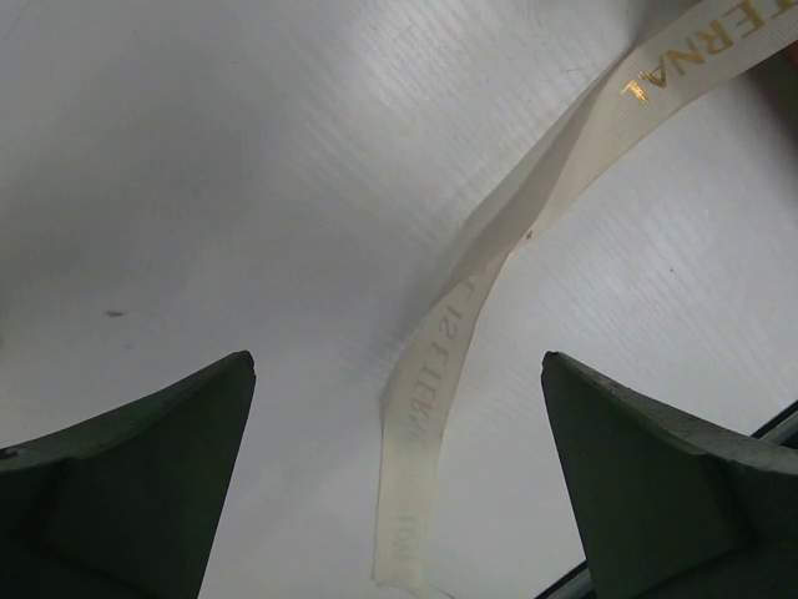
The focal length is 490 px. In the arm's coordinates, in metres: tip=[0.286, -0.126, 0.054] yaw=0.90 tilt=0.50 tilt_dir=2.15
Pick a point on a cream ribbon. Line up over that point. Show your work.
Cream ribbon: pixel (718, 38)
Spot straight below the gripper: (380, 312)
Gap right in the picture ≈ 0.097 m
Gap up in the picture ≈ 0.090 m
Picture right, in the arm's axes = (cos(yaw), sin(yaw)) = (cos(0.90), sin(0.90)) = (0.622, 0.783)
Picture up, in the arm's axes = (-sin(yaw), cos(yaw)) = (-0.783, 0.622)
Move = gap right · picture right + gap up · picture up = 0.097 · (0.622, 0.783) + 0.090 · (-0.783, 0.622) = (-0.010, 0.132) m
New position = tip + move = (0.286, -0.126) + (-0.010, 0.132) = (0.276, 0.006) m
Distance to move = √((-0.010)² + 0.132²) = 0.132 m
Lined up already (within 0.02 m)? 0.132 ≥ 0.02, so no
